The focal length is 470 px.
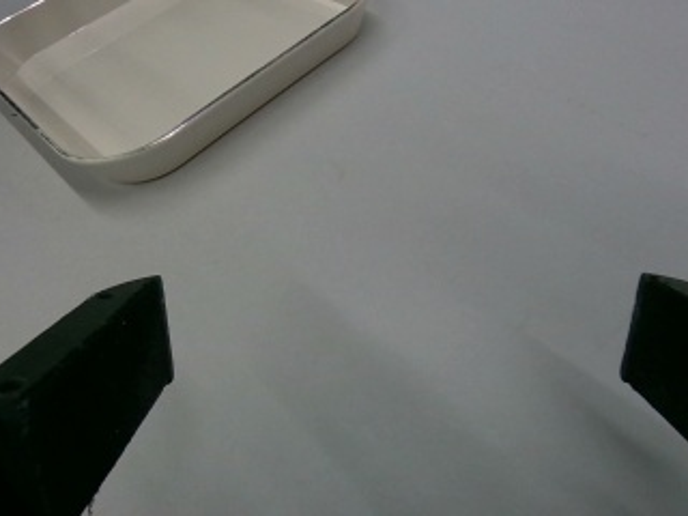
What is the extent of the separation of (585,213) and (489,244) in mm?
31

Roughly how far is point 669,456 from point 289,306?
98mm

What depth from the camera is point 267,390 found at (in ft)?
0.399

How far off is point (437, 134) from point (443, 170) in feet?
0.060

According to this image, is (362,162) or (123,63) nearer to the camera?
(362,162)

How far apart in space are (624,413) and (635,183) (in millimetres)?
73

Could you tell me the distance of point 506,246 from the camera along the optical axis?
135mm

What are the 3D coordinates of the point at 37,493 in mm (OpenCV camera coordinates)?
(-37, 28, 57)

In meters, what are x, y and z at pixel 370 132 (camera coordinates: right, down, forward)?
(0.010, -0.046, 0.172)

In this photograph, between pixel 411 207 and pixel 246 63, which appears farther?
pixel 246 63

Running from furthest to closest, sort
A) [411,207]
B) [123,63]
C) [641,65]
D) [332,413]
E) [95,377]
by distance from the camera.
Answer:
1. [123,63]
2. [641,65]
3. [411,207]
4. [332,413]
5. [95,377]

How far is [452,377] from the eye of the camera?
0.116 meters

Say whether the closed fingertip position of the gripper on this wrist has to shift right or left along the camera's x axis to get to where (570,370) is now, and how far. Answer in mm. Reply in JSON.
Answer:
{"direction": "right", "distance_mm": 45}

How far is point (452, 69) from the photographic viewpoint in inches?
7.32

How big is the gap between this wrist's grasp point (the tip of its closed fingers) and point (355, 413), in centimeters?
3.3

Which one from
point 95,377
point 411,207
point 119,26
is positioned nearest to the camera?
point 95,377

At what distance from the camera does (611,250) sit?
0.129 m

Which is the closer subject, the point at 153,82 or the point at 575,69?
the point at 575,69

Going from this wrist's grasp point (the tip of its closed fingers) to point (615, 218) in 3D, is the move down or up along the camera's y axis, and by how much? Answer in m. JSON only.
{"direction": "up", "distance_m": 0.018}

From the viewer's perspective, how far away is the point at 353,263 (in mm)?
140

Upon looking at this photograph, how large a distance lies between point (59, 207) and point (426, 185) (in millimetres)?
135

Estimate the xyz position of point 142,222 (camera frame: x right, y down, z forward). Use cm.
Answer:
(-7.0, -1.2, 16.4)

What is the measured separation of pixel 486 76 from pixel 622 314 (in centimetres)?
10.7

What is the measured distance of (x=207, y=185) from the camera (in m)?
0.169

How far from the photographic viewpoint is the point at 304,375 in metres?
0.123

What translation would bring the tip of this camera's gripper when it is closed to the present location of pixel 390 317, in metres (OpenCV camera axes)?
(0.002, 0.010, 0.016)

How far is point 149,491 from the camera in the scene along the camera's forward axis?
11.2cm
